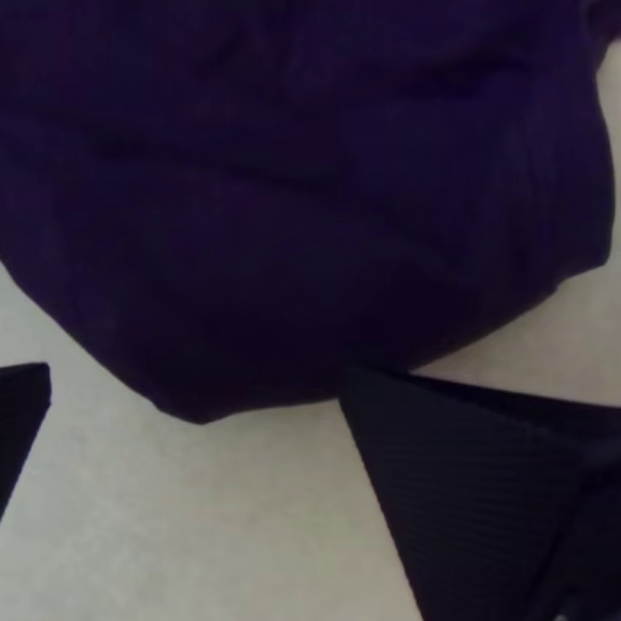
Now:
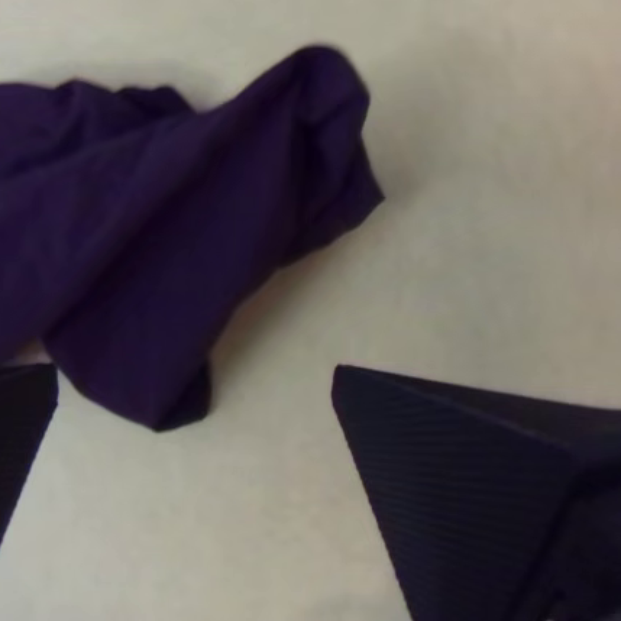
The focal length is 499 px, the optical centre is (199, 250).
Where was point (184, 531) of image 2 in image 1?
hidden
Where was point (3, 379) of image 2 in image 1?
on the gripper
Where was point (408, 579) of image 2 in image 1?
on the gripper
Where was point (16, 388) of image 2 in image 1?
on the gripper
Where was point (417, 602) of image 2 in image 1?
on the gripper
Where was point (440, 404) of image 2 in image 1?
on the gripper
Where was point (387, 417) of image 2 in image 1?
on the gripper
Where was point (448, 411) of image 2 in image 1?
on the gripper
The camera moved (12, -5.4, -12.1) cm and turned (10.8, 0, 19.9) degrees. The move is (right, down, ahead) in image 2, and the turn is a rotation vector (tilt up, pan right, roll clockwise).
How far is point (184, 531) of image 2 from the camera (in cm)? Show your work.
Match in image 1: hidden, so can't triangulate
Depth by eye ≈ 22.6 cm
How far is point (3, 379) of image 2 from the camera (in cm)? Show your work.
Match in image 1: it moves with the camera, so can't triangulate
Depth by eye ≈ 8.3 cm
